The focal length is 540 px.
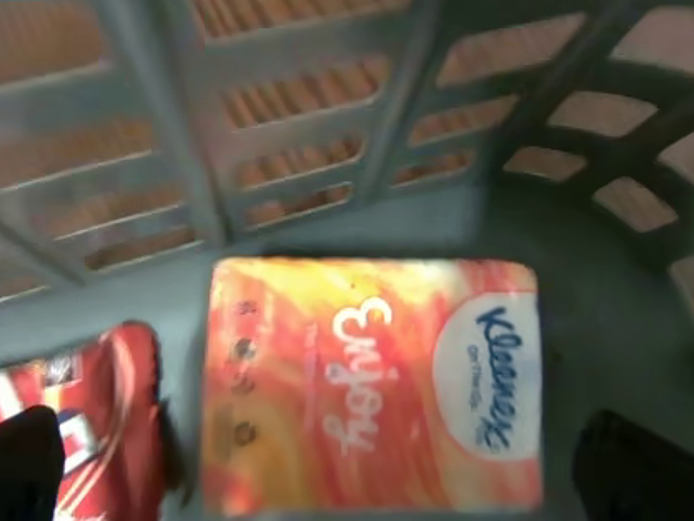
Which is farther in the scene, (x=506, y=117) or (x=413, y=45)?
(x=506, y=117)

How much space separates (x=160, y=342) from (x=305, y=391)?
0.044 metres

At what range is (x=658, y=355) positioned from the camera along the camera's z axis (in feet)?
0.505

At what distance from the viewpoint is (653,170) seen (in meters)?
0.135

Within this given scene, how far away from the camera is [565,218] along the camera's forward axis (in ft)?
0.524

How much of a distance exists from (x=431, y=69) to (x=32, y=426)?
91mm

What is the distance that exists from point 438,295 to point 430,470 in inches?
1.52

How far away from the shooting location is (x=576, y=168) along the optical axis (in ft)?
0.487

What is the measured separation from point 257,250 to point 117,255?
0.121 ft

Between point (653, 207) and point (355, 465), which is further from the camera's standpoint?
point (653, 207)

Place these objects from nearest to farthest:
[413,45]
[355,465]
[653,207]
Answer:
[413,45]
[355,465]
[653,207]

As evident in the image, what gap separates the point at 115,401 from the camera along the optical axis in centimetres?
12.5

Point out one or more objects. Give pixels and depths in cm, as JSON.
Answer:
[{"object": "orange Kleenex pack", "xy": [370, 385], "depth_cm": 12.2}, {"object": "red-white packet", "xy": [120, 426], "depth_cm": 12.4}]

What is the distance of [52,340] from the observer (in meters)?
0.130

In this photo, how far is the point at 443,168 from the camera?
14.4 cm

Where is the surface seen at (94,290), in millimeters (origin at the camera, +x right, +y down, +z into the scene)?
(-64, 8, 133)

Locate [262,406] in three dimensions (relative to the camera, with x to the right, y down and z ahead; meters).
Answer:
(-0.019, 0.032, 0.119)

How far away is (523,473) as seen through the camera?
122 millimetres
